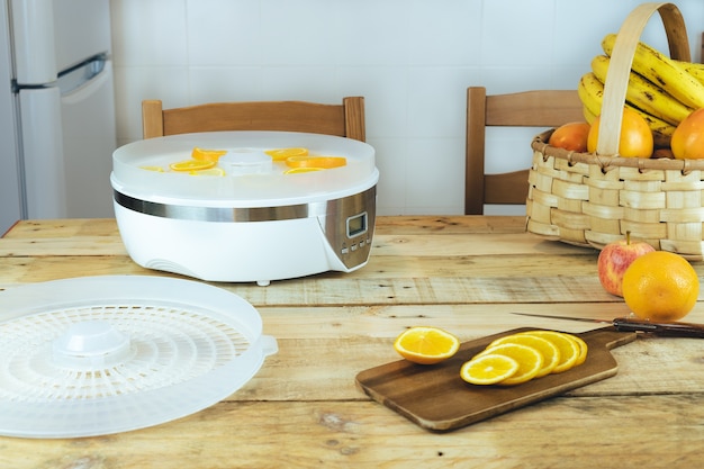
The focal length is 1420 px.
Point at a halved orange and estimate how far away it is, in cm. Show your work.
Pixel: (426, 344)
Opposite edges: (394, 343), (459, 345)
Size in the image = sqrt((459 - 394)^2 + (345 - 343)^2) = 65 px
True size ≈ 6.4 cm
Depth = focal length * true size / size in the image = 1420 * 6.4 / 65 = 139.8 cm
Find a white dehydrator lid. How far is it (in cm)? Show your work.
Pixel: (243, 180)
Opposite edges: (113, 171), (376, 169)
Size in the image = sqrt((376 - 113)^2 + (171 - 169)^2) = 263 px
True size ≈ 30.7 cm
Depth = focal length * true size / size in the image = 1420 * 30.7 / 263 = 165.8 cm
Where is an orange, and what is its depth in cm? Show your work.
Pixel: (660, 286)
Opposite edges: (623, 285), (698, 288)
Size in the image = sqrt((698 - 623)^2 + (288 - 285)^2) = 75 px
True size ≈ 8.1 cm
Depth = focal length * true size / size in the image = 1420 * 8.1 / 75 = 153.4 cm
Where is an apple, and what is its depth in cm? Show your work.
Pixel: (619, 262)
Opposite edges: (602, 286), (638, 241)
Size in the image = sqrt((638 - 602)^2 + (286 - 241)^2) = 58 px
True size ≈ 6.6 cm
Depth = focal length * true size / size in the image = 1420 * 6.6 / 58 = 161.6 cm
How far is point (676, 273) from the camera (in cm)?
151.2
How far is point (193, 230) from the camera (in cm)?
162.3
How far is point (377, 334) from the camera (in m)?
1.499
